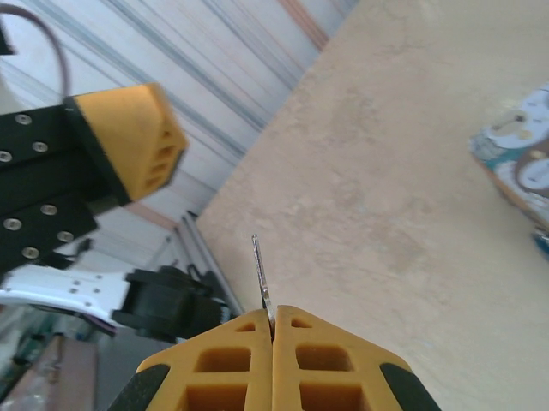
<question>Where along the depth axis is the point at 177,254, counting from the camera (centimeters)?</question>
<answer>around 70.1 cm</answer>
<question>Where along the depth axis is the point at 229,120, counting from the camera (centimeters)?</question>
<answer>around 71.9 cm</answer>
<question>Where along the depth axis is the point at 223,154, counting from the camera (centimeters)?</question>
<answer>around 74.4 cm</answer>
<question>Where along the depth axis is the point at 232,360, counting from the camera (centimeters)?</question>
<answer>around 7.4 cm</answer>
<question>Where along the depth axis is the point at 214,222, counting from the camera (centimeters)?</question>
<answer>around 65.9 cm</answer>
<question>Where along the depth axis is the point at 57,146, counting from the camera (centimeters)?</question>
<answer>around 16.5 cm</answer>
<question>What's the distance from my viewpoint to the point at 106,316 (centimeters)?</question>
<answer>around 40.1 cm</answer>
